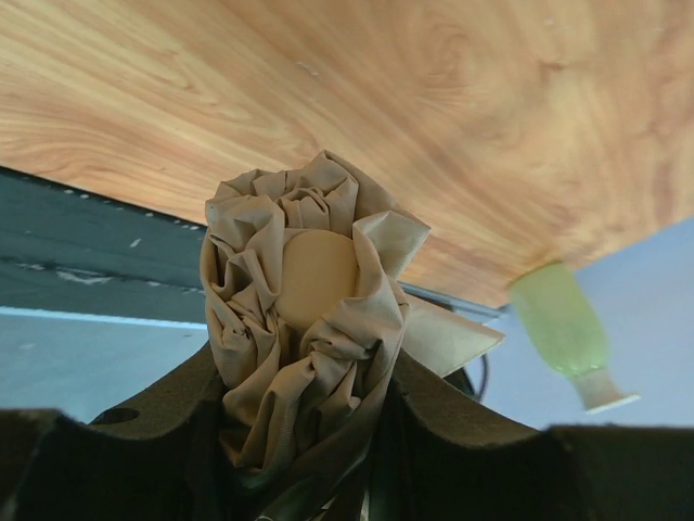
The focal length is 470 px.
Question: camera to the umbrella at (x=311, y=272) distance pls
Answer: 9.7cm

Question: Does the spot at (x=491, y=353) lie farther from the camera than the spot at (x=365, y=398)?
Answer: Yes

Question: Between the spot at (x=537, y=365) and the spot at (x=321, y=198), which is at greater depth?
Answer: The spot at (x=537, y=365)

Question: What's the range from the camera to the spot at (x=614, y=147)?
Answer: 38.5cm

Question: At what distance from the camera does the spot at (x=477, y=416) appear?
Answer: 7.5cm

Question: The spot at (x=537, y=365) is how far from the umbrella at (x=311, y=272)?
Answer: 77.6cm

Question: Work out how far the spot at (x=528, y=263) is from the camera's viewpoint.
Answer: 59.7cm

